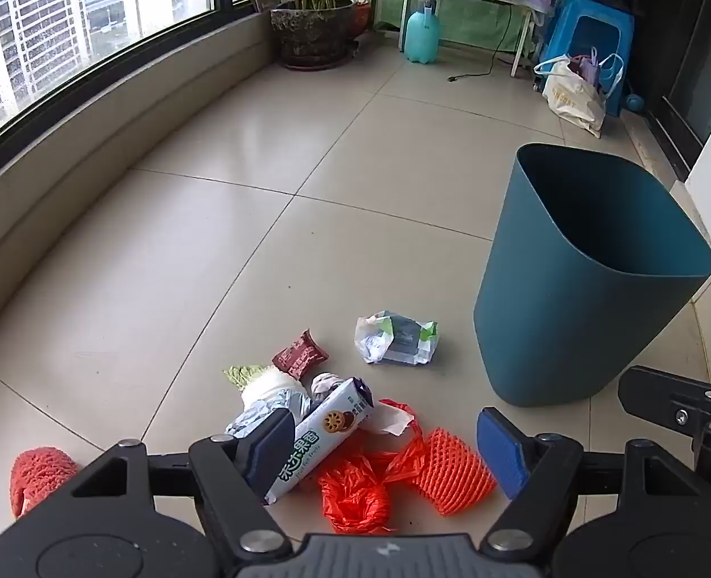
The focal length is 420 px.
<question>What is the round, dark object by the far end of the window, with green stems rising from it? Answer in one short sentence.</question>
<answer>It is a plant pot.</answer>
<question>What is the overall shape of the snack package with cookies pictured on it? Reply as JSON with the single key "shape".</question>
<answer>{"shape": "rectangular box"}</answer>
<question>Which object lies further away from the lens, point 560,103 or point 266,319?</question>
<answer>point 560,103</answer>
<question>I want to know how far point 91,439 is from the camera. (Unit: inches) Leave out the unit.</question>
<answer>18.5</answer>
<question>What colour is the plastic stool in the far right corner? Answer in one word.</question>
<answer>Blue</answer>
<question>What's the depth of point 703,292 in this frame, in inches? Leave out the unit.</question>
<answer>24.9</answer>
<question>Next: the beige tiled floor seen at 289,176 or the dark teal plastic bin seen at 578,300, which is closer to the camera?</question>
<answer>dark teal plastic bin</answer>
